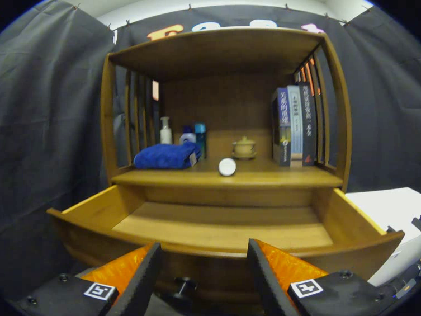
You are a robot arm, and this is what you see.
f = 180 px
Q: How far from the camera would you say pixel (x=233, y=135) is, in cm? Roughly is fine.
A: Roughly 57cm.
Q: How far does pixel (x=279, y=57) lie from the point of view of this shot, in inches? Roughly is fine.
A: Roughly 15in.
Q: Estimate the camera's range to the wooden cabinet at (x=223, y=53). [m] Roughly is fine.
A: Roughly 0.38m.
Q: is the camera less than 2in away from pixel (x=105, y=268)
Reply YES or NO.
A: NO.
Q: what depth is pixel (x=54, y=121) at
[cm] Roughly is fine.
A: Roughly 57cm.
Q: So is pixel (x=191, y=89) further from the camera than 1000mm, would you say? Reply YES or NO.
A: NO.
